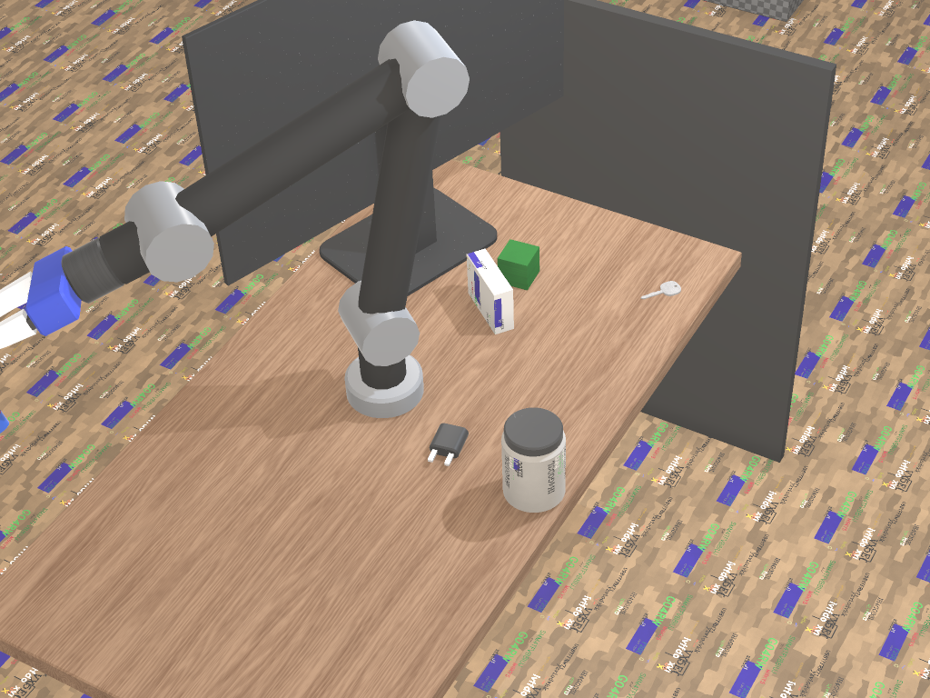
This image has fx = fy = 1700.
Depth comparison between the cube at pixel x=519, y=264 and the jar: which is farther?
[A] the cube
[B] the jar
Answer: [A] the cube
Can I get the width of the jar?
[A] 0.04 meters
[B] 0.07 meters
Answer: [B] 0.07 meters
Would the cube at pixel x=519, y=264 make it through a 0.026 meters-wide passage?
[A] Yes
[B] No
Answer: [B] No
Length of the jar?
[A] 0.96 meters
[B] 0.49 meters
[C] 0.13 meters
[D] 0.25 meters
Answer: [C] 0.13 meters
